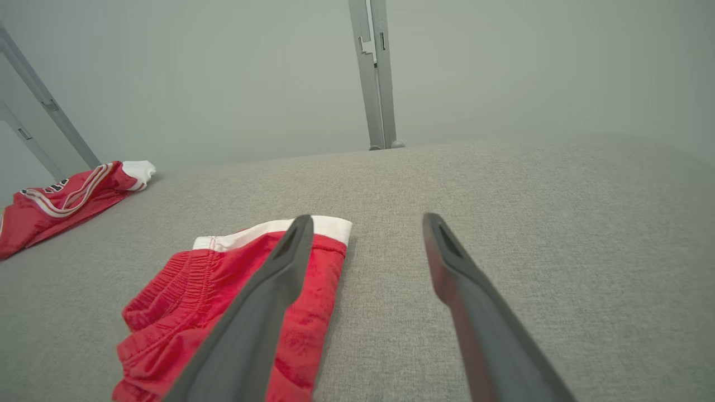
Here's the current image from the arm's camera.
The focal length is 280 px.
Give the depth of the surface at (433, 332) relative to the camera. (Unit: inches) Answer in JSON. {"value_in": 7.6}
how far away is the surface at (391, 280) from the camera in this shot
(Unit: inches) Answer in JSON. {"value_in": 9.0}
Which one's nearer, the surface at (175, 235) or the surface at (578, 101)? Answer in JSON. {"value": "surface at (175, 235)"}
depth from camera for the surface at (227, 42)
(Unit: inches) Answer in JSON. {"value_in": 23.8}
